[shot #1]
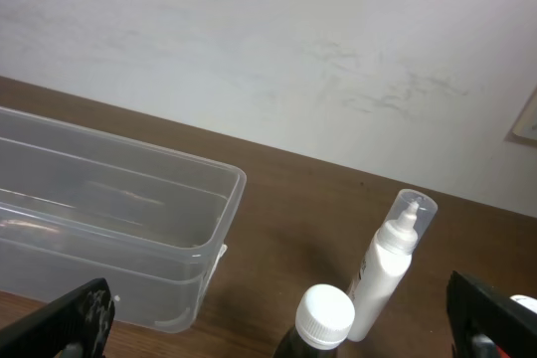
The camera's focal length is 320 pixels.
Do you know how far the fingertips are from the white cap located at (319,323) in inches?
3.2
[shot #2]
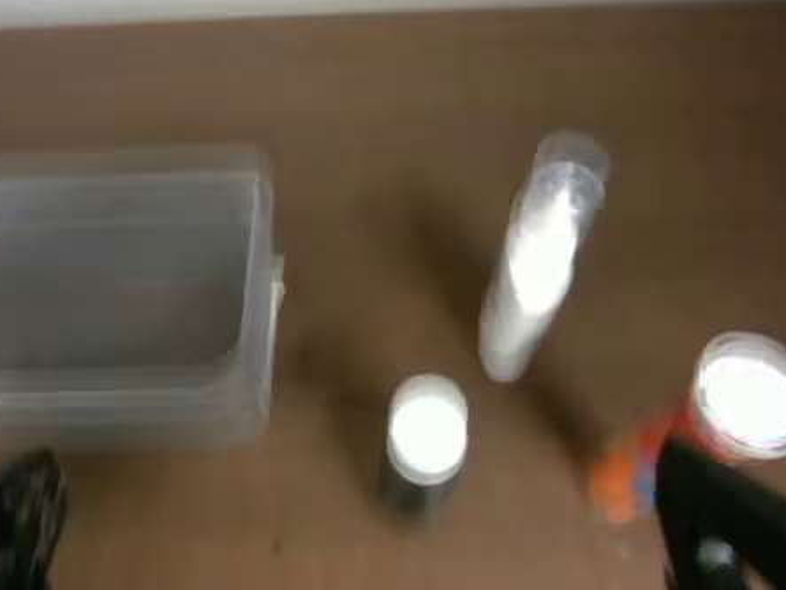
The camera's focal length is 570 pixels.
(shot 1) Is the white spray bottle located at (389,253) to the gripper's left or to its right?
right
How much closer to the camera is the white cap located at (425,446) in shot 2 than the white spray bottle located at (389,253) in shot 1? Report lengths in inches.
1.4
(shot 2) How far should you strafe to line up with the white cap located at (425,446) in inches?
1.3 to the right
